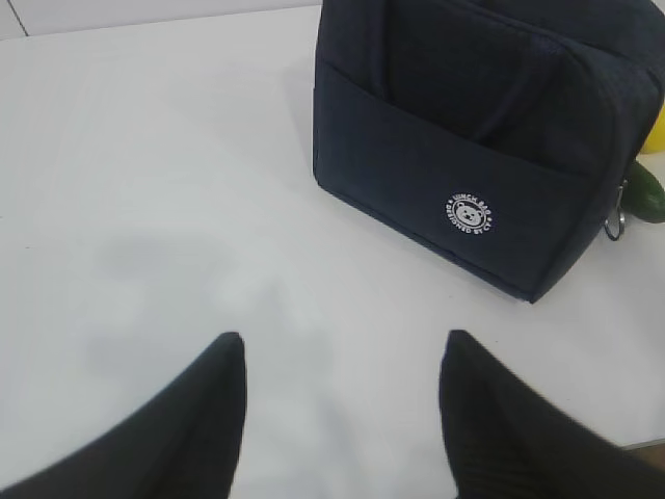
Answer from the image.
(1) Where along the depth axis is the lunch bag at (488, 136), counting from the camera?
(1) 30 cm
(2) 14 cm
Solution: 1
(2) Please determine how far apart the surface at (643, 184) and the lunch bag at (488, 136) are.
(1) 10 cm
(2) 21 cm
Solution: 2
(3) Can you estimate how far the surface at (360, 265) is from the surface at (421, 149)?
(1) 13 cm
(2) 19 cm
(3) 9 cm
(4) 28 cm
Solution: 1
